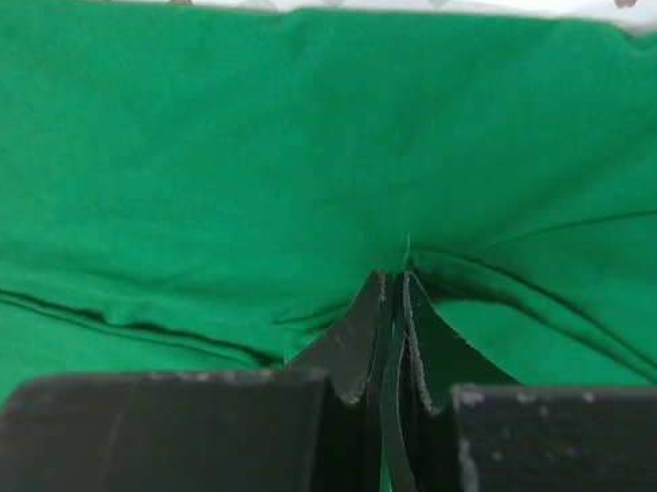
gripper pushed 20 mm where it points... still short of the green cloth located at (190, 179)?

yes

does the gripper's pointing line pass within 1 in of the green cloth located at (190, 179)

no

